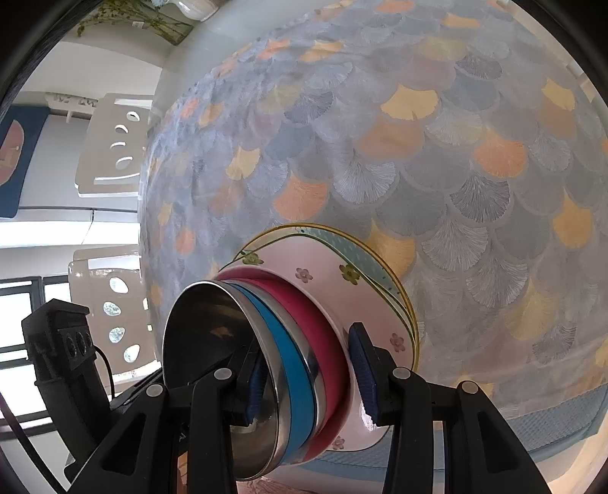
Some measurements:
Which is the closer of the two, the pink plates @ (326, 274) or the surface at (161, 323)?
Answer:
The pink plates @ (326, 274)
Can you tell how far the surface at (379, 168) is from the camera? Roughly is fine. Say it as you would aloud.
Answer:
Eighteen centimetres
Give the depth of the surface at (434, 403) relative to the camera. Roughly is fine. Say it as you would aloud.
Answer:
Seven centimetres
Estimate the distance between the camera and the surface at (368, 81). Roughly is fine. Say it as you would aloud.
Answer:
Seventeen centimetres
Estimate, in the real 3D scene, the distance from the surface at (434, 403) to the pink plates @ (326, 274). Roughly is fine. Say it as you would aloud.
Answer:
Eleven centimetres
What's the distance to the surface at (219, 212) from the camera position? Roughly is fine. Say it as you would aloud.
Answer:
Twenty-seven centimetres
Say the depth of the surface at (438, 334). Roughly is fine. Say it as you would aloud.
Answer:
Sixteen centimetres
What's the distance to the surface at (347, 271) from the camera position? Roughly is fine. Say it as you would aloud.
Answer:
Sixteen centimetres
